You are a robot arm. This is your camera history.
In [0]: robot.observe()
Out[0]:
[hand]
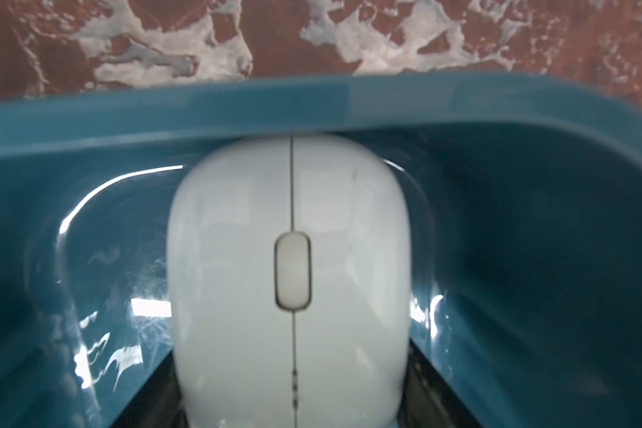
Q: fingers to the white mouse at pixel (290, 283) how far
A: 1.5 in
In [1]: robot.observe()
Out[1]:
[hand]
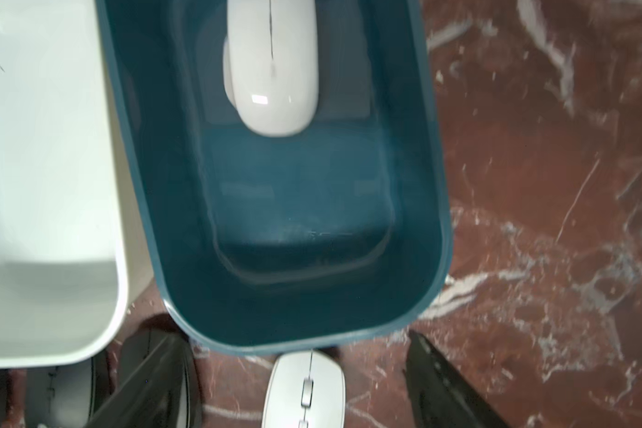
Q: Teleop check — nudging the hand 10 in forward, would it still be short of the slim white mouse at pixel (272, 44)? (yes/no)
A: no
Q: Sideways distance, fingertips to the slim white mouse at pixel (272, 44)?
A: left 0.6 in
